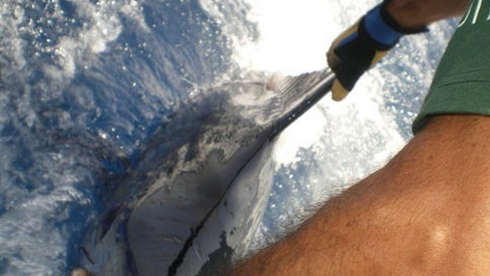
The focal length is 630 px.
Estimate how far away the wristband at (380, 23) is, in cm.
118.0
